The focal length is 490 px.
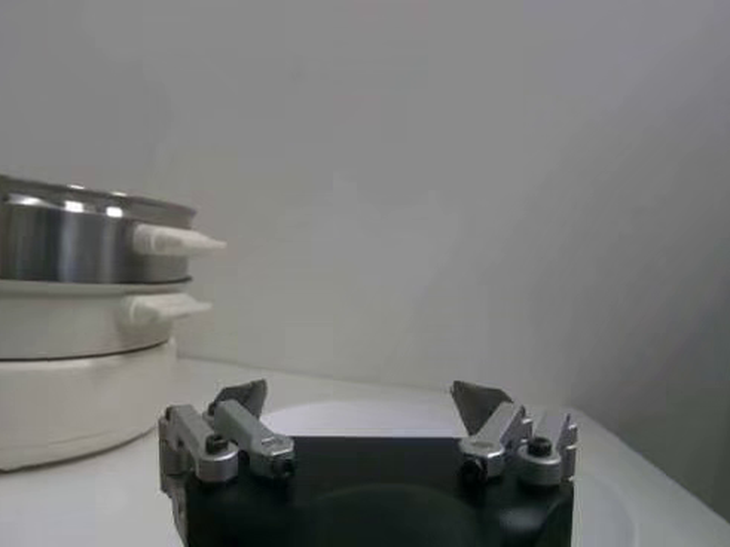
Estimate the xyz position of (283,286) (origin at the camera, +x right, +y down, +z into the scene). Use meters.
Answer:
(-0.129, 0.020, 0.759)

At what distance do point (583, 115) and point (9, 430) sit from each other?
0.782 m

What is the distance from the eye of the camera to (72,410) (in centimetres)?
36.8

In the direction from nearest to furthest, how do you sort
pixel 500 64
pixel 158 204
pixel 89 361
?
1. pixel 89 361
2. pixel 158 204
3. pixel 500 64

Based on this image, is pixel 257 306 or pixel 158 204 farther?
pixel 257 306

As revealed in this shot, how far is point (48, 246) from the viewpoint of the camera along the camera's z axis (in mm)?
346

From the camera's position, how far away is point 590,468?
1.786ft

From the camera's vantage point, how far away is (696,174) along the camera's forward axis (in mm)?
734

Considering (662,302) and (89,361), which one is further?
(662,302)

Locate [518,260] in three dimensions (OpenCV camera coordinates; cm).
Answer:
(23.0, -1.9, 74.9)

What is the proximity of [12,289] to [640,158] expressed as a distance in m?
0.789

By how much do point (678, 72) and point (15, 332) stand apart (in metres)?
0.872

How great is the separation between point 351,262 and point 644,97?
491 millimetres

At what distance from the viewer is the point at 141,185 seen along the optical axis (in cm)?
75.5

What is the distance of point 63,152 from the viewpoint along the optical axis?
0.757 m

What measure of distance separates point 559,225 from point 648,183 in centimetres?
14.0

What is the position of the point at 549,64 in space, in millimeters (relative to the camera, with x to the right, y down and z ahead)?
(269, -307, 728)

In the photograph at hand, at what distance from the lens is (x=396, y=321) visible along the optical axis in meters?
0.758

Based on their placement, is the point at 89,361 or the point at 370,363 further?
the point at 370,363

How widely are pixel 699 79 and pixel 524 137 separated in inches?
10.17

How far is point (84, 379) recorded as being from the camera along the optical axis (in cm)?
37.4

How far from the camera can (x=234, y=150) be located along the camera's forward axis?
2.454 feet

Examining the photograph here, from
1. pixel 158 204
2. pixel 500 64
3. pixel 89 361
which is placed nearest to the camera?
pixel 89 361
